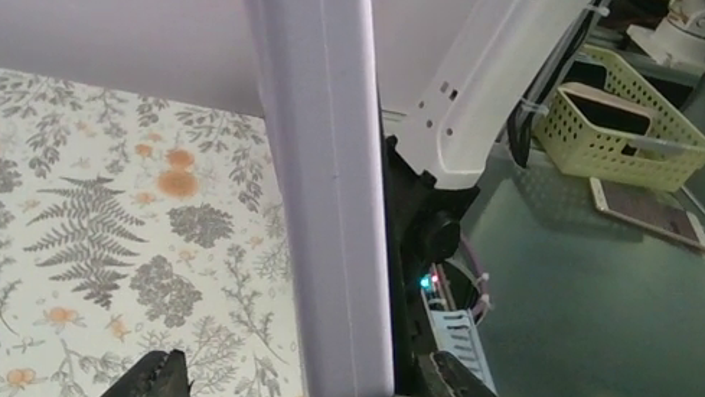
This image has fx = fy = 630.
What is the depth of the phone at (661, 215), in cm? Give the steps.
Real size: about 15.9 cm
Edge pixels: (591, 188), (704, 232)
Apparent size = sqrt((704 - 591)^2 + (232 - 188)^2) = 121 px
Depth = focal length * real size / apparent size = 630 * 15.9 / 121 = 82.8 cm
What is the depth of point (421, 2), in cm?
76.4
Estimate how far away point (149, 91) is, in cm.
79.8
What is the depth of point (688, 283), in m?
0.733
